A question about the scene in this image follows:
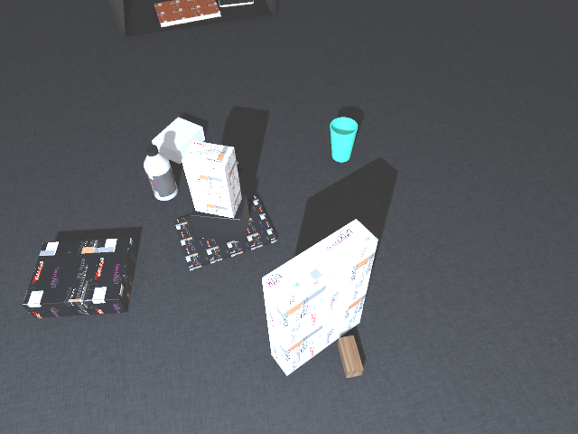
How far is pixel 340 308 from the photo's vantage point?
0.886 metres

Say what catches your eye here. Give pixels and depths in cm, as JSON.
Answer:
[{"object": "box", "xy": [318, 295], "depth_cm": 77.4}, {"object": "block", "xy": [349, 356], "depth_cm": 93.8}]

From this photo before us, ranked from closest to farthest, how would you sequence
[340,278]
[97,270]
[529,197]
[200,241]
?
[340,278], [97,270], [200,241], [529,197]

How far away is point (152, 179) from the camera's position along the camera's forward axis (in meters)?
1.196

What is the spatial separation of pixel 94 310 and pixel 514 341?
3.024 ft

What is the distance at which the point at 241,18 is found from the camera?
5.994 feet

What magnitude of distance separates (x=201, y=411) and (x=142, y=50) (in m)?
1.351

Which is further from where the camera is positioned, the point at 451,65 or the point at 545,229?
the point at 451,65

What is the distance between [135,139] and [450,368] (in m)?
1.079

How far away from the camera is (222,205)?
3.449ft

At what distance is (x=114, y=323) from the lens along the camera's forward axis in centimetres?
103.3

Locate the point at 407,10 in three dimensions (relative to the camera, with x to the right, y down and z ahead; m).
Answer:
(0.482, -0.837, 1.870)

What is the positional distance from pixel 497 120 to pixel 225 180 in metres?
0.934

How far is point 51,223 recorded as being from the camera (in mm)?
1215

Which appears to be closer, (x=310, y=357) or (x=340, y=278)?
(x=340, y=278)

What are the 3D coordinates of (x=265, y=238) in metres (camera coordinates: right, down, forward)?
(-0.060, 0.053, 1.153)

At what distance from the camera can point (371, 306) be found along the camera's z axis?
41.21 inches

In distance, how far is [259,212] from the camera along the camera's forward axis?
120.6cm
